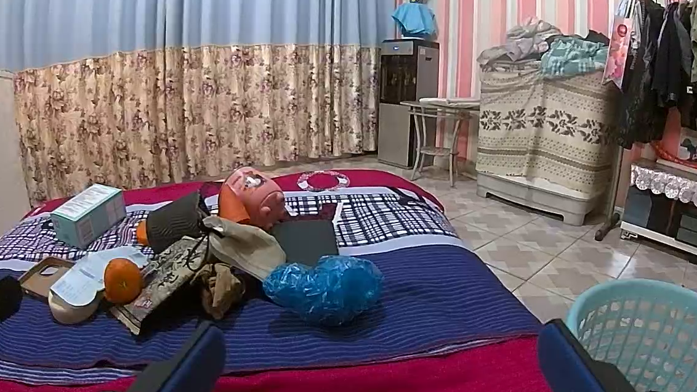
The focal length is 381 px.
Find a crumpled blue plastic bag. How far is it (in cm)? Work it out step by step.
Location: (324, 288)
Edge pixels: (262, 290), (381, 290)
Apparent size = 381 - 262 = 119 px
Actual size: about 10.2 cm
Distance = focal length * actual size / apparent size = 381 * 10.2 / 119 = 32.7 cm
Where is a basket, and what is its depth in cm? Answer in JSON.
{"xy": [680, 349], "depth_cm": 33.8}
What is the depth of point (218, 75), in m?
2.32
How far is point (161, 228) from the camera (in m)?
0.39
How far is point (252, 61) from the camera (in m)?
2.46
